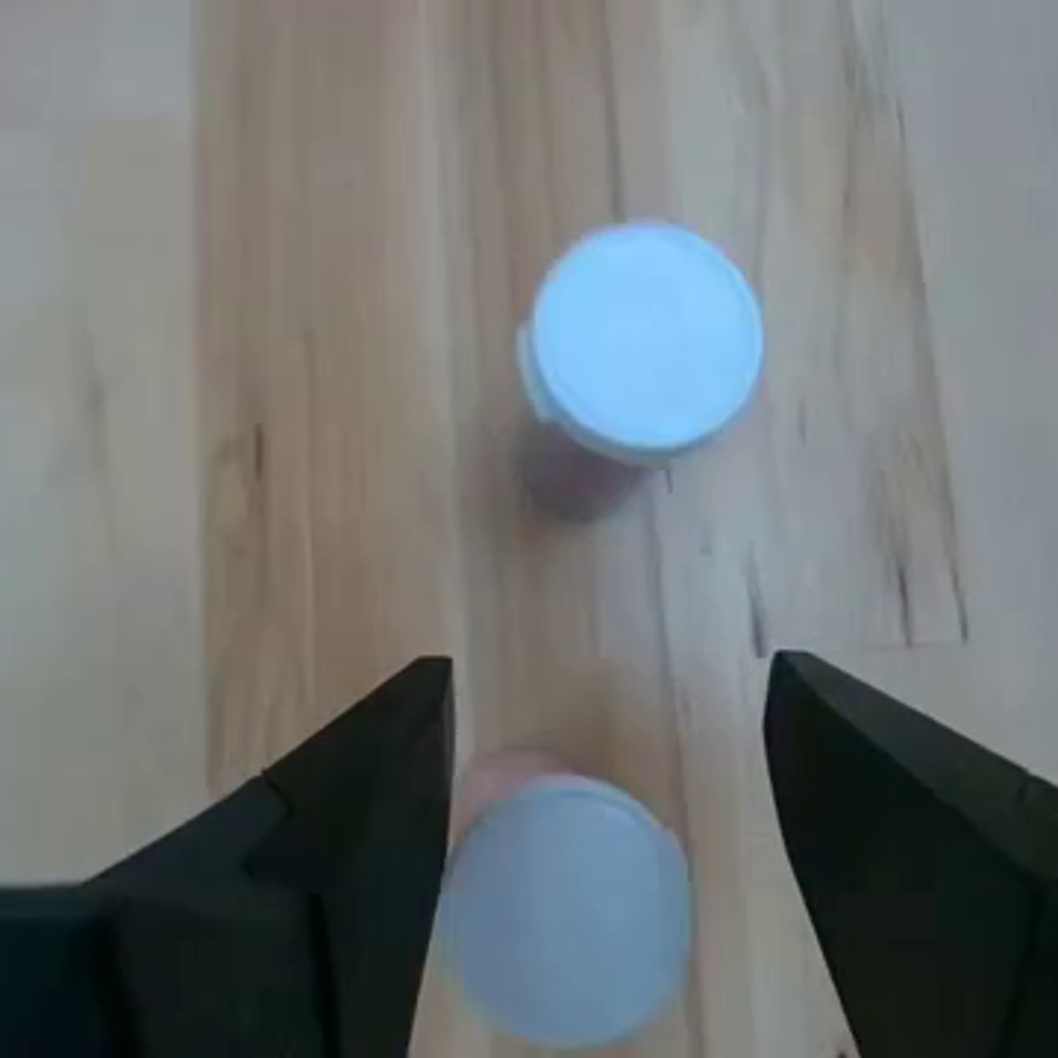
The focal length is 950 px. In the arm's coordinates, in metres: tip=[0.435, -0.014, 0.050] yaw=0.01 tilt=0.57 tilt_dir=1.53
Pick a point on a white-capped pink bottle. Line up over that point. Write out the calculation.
White-capped pink bottle: at (565, 900)
Going straight down, the gripper lands at: (575, 710)
Offset right in the picture ≈ -0.006 m
Offset up in the picture ≈ -0.021 m
Picture right, in the arm's axes = (cos(yaw), sin(yaw)) = (cos(0.01), sin(0.01)) = (1.000, 0.010)
Picture up, in the arm's axes = (-sin(yaw), cos(yaw)) = (-0.010, 1.000)
Move = offset right × picture right + offset up × picture up = -0.006 × (1.000, 0.010) + (-0.021) × (-0.010, 1.000) = (-0.006, -0.021) m
Target = tip + move = (0.435, -0.014) + (-0.006, -0.021) = (0.429, -0.035) m
Length of the move = √((-0.006)² + (-0.021)²) = 0.022 m
Lined up before the move (within 0.02 m)? 0.022 ≥ 0.02, so no
